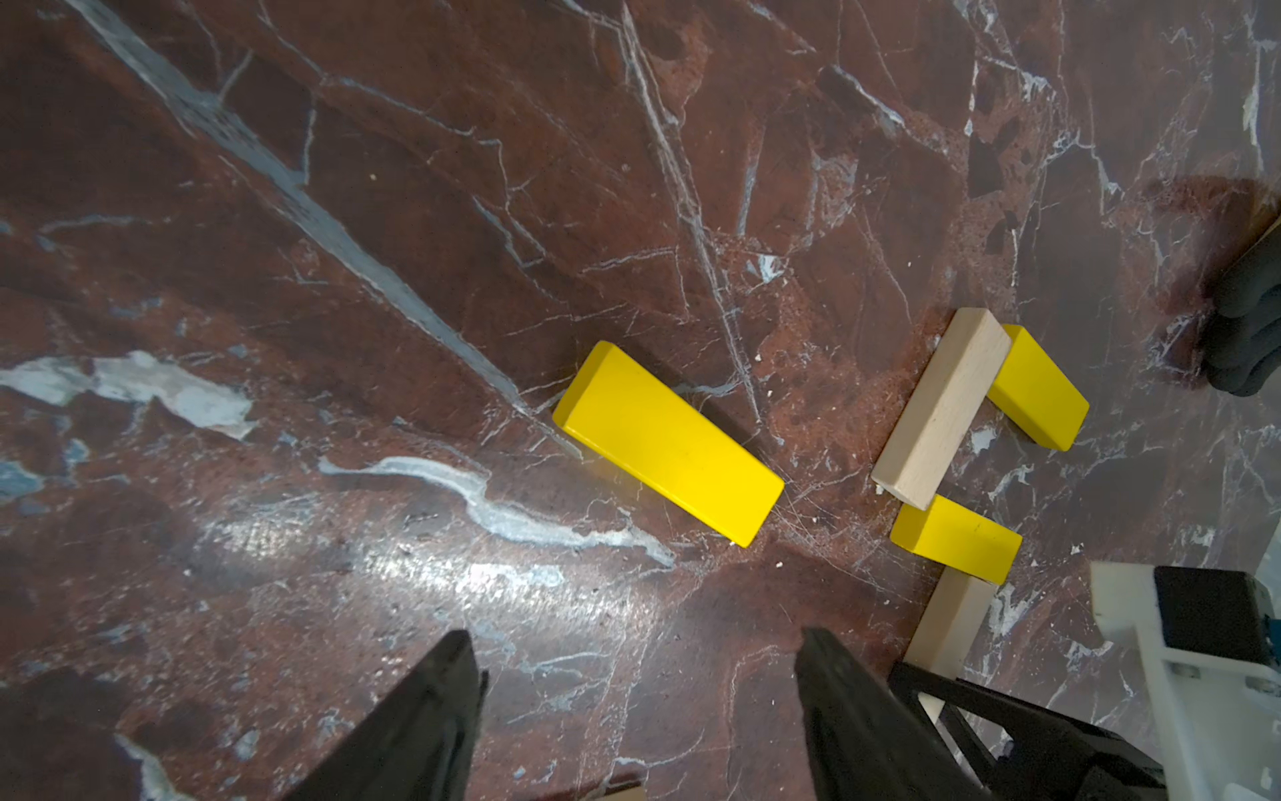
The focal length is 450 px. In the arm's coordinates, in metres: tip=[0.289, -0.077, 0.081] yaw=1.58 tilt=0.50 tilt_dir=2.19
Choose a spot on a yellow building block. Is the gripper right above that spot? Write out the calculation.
Yellow building block: pixel (620, 412)
Spot straight below the gripper: (556, 513)
Gap right in the picture ≈ 0.018 m
Gap up in the picture ≈ 0.036 m
Picture right, in the arm's axes = (cos(yaw), sin(yaw)) = (cos(1.58), sin(1.58)) = (-0.009, 1.000)
Picture up, in the arm's axes = (-sin(yaw), cos(yaw)) = (-1.000, -0.009)
Move = gap right × picture right + gap up × picture up = 0.018 × (-0.009, 1.000) + 0.036 × (-1.000, -0.009) = (-0.036, 0.018) m
Target = tip + move = (0.289, -0.077) + (-0.036, 0.018) = (0.253, -0.059) m
Distance to move = √((-0.036)² + 0.018²) = 0.040 m
Lined up (within 0.02 m)? 0.040 ≥ 0.02, so no
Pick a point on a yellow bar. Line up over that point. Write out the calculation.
Yellow bar: pixel (949, 535)
Spot straight below the gripper: (556, 513)
Gap right in the picture ≈ 0.197 m
Gap up in the picture ≈ -0.042 m
Picture right, in the arm's axes = (cos(yaw), sin(yaw)) = (cos(1.58), sin(1.58)) = (-0.009, 1.000)
Picture up, in the arm's axes = (-sin(yaw), cos(yaw)) = (-1.000, -0.009)
Move = gap right × picture right + gap up × picture up = 0.197 × (-0.009, 1.000) + (-0.042) × (-1.000, -0.009) = (0.040, 0.197) m
Target = tip + move = (0.289, -0.077) + (0.040, 0.197) = (0.329, 0.120) m
Distance to move = √(0.040² + 0.197²) = 0.201 m
Already lined up (within 0.02 m)? 0.201 ≥ 0.02, so no
